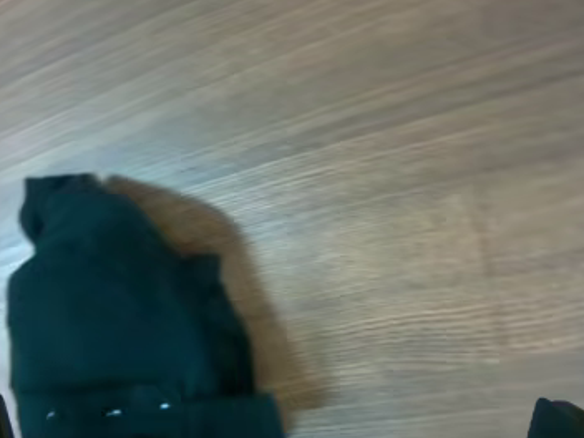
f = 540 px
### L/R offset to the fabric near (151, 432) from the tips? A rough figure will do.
Left: 8 centimetres.

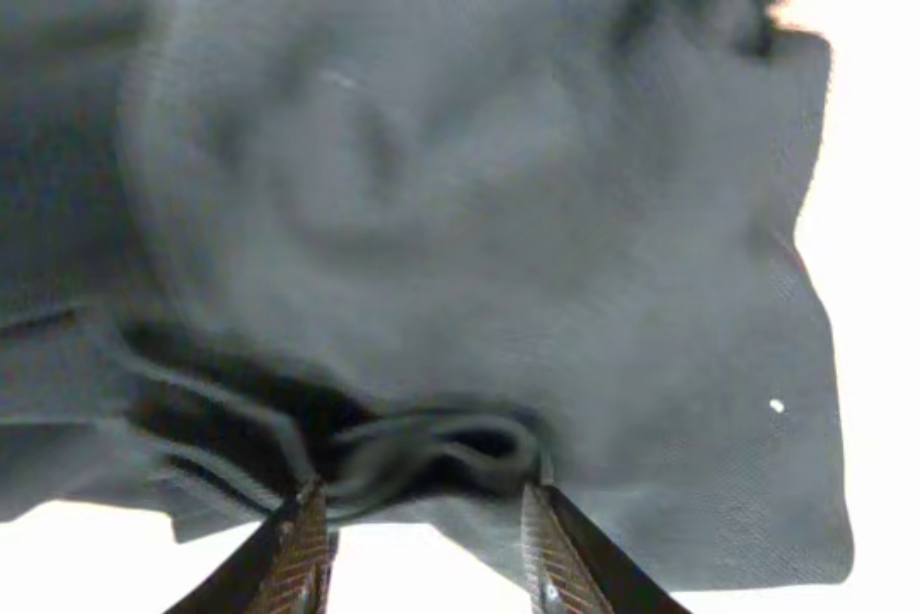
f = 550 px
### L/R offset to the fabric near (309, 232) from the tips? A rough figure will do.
Left: 3 centimetres.

